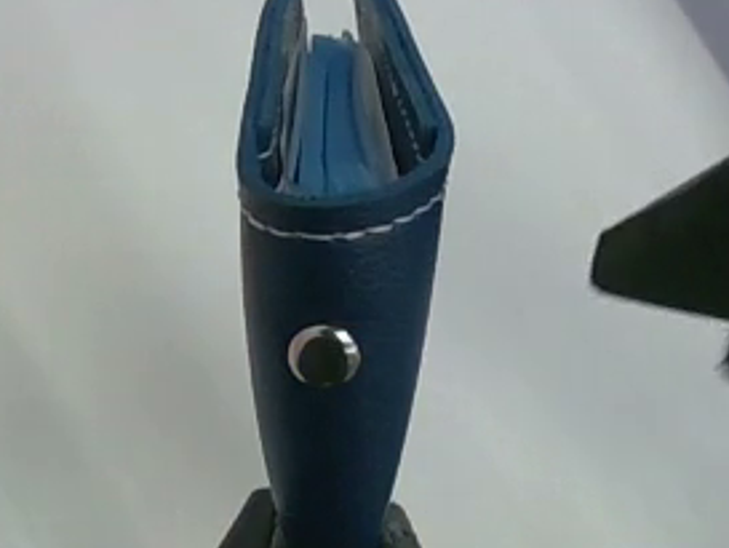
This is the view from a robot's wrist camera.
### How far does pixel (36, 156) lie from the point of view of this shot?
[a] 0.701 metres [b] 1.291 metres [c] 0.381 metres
[c] 0.381 metres

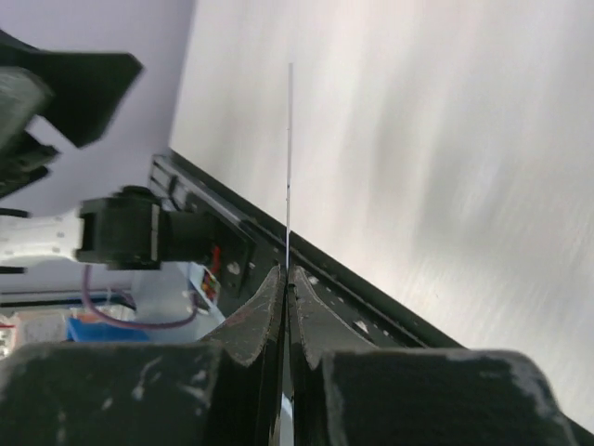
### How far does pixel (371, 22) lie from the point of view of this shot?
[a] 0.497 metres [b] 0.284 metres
[b] 0.284 metres

